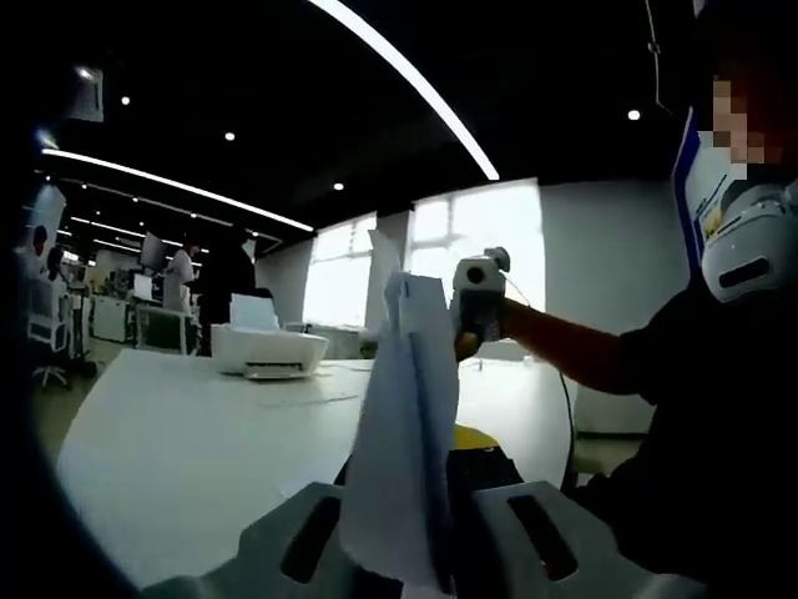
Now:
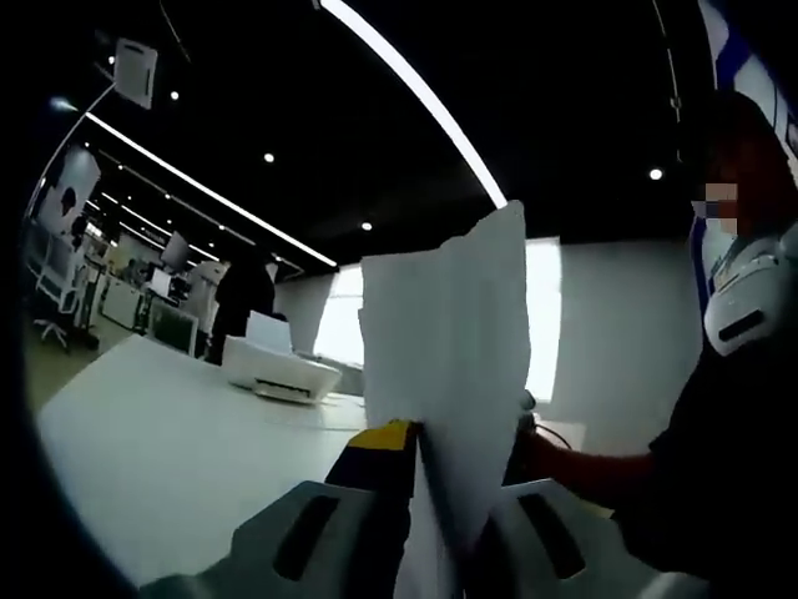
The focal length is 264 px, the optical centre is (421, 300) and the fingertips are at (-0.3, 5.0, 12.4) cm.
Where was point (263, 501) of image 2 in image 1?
[268, 492]
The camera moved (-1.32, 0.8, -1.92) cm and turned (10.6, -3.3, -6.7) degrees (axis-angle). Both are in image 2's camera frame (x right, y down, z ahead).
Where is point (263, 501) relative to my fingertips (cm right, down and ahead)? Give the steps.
Match in image 1: (268, 492)
Lens distortion: too large to triangulate
Depth ≈ 19.0 cm
Right of the camera ≈ -17.7 cm
Down from the camera ≈ 22.5 cm
Offset = (right, down, depth) − fingertips = (-17.7, 22.5, 19.0) − (-0.3, 5.0, 12.4) = (-17.4, 17.5, 6.6) cm
Between the fingers? no
